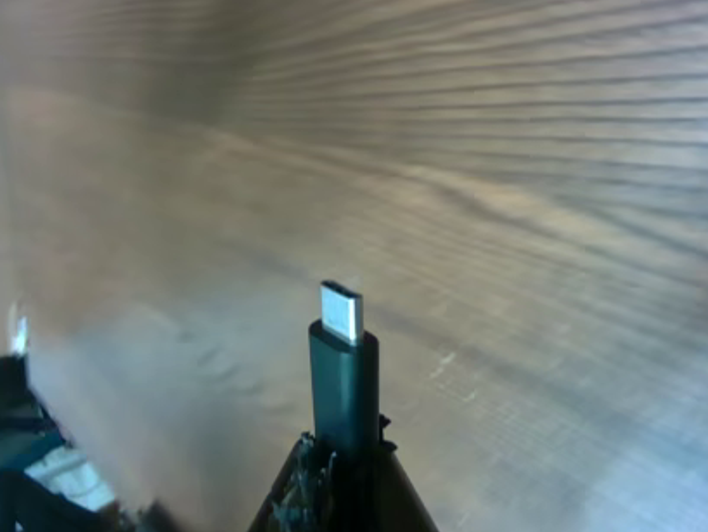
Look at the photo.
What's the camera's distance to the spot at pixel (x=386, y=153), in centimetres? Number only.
27.3
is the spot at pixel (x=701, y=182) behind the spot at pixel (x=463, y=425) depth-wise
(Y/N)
N.
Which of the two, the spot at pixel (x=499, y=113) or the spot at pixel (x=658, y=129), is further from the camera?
spot at pixel (x=499, y=113)
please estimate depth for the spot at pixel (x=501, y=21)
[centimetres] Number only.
22.0
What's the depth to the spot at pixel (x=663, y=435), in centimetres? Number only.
20.0
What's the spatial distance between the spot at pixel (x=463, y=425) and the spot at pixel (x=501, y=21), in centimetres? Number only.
17.7
